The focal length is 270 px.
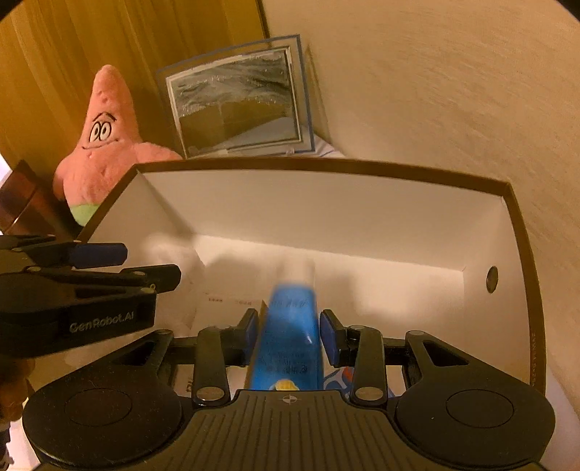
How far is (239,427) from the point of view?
4.7cm

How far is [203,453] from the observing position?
0.039 metres

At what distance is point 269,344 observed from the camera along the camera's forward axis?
12.2 cm

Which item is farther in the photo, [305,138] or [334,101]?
[305,138]

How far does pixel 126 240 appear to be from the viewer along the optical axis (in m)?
0.245

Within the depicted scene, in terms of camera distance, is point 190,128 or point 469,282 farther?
point 190,128

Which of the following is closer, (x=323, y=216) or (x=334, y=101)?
(x=323, y=216)

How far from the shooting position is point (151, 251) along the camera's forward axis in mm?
281

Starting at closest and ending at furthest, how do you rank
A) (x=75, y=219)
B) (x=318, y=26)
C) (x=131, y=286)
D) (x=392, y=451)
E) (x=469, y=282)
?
(x=392, y=451) → (x=131, y=286) → (x=469, y=282) → (x=318, y=26) → (x=75, y=219)

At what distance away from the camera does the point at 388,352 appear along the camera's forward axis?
8.4cm

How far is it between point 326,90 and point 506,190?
27.3cm

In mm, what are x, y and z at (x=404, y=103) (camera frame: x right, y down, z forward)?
(112, -143, 218)

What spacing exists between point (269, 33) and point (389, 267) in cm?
41.3

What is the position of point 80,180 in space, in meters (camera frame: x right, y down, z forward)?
(-0.268, -0.091, 0.265)

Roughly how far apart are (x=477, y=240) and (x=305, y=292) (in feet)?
0.499

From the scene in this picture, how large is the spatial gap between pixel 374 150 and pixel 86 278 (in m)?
0.317

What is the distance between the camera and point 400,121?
0.237 m

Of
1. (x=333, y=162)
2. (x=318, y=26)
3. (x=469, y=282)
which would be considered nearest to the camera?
(x=333, y=162)

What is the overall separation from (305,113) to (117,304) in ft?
1.072

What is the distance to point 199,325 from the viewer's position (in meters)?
0.211

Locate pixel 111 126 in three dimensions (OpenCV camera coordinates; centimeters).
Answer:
(-24.2, -17.2, 28.5)

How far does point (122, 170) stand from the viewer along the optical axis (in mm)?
285

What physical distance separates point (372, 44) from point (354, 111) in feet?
0.337
